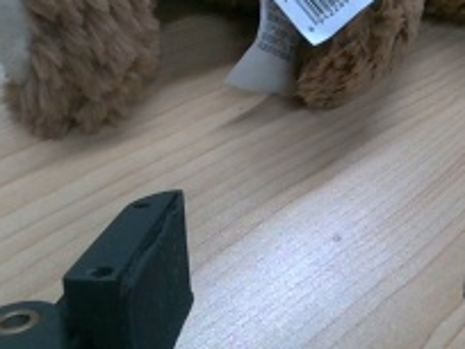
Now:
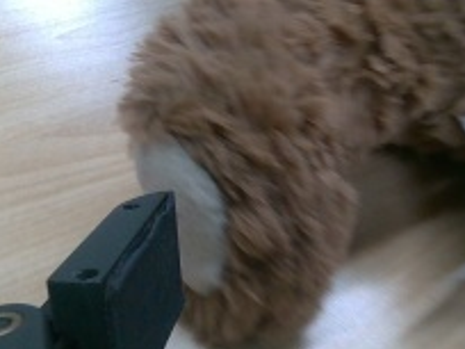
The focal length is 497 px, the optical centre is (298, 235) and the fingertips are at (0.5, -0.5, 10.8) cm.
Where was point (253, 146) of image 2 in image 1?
out of view
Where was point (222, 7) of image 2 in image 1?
out of view
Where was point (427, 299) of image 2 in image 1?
[232, 111]
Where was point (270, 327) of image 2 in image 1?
[85, 107]
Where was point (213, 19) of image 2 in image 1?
out of view
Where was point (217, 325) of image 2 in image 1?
[35, 100]
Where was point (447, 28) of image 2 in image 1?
out of view
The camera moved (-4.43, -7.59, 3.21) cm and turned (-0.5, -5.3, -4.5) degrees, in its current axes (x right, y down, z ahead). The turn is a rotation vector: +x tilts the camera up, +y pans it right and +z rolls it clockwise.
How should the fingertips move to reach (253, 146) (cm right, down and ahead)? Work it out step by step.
Same point in image 1: out of view, so can't triangulate
Depth ≈ 12.8 cm
Right of the camera = (x − centre x) × depth / focal length = (253 − 298) × 12.8 / 497 = -1.2 cm
Down from the camera = (y − centre y) × depth / focal length = (146 − 235) × 12.8 / 497 = -2.3 cm
From the fingertips = (right, down, depth) − fingertips = (-1.2, -2.3, 12.8) − (0.5, -0.5, 10.8) = (-1.7, -1.8, 2.0) cm
Between the fingers? no
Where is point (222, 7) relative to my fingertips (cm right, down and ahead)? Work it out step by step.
Same point in image 1: out of view, so can't triangulate
Depth ≈ 14.4 cm
Right of the camera = (x − centre x) × depth / focal length = (222 − 298) × 14.4 / 497 = -2.2 cm
Down from the camera = (y − centre y) × depth / focal length = (7 − 235) × 14.4 / 497 = -6.6 cm
From the fingertips = (right, down, depth) − fingertips = (-2.2, -6.6, 14.4) − (0.5, -0.5, 10.8) = (-2.7, -6.1, 3.6) cm
Between the fingers? no
